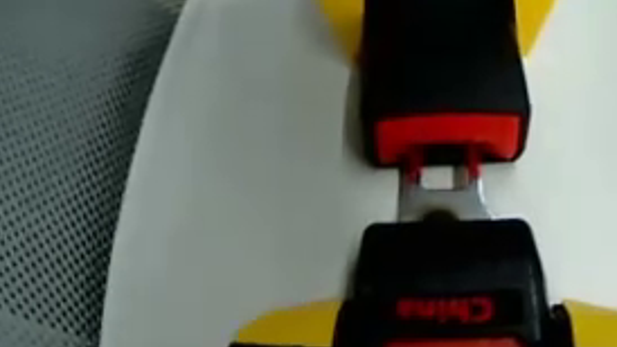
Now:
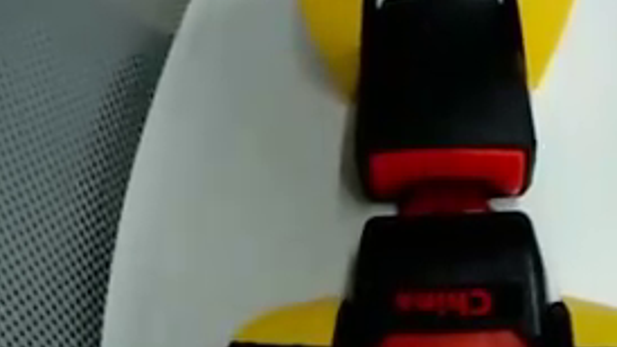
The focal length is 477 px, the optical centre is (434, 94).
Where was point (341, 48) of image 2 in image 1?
[345, 14]
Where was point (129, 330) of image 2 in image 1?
[134, 282]
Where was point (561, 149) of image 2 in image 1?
[554, 113]
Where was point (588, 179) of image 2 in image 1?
[580, 135]
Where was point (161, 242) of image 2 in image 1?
[168, 195]
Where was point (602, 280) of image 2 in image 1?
[594, 228]
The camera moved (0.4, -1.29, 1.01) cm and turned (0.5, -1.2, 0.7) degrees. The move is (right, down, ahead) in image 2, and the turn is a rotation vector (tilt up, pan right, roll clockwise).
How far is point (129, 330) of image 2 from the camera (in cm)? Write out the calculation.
Match in image 1: (134, 282)
Lens distortion: too large to triangulate
Estimated depth ≈ 12.3 cm
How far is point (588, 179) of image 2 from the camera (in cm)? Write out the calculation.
Match in image 1: (580, 135)
Lens distortion: too large to triangulate
Estimated depth ≈ 15.1 cm
